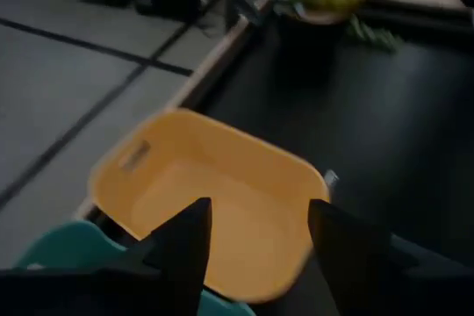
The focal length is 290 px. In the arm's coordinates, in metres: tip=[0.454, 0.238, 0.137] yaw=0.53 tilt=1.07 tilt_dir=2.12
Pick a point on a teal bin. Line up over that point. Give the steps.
Teal bin: at (64, 249)
Where the gripper would land: (252, 302)
Gap right in the picture ~ -0.126 m
Gap up in the picture ~ 0.023 m
Picture right, in the arm's axes = (cos(yaw), sin(yaw)) = (cos(0.53), sin(0.53)) = (0.863, 0.506)
Picture up, in the arm's axes = (-sin(yaw), cos(yaw)) = (-0.506, 0.863)
Move = gap right * picture right + gap up * picture up = -0.126 * (0.863, 0.506) + 0.023 * (-0.506, 0.863) = (-0.120, -0.044) m
Goal = tip + move = (0.454, 0.238) + (-0.120, -0.044) = (0.334, 0.194) m
Distance to move = sqrt((-0.120)**2 + (-0.044)**2) = 0.128 m
Lined up before the move (within 0.02 m)? 0.128 >= 0.02, so no
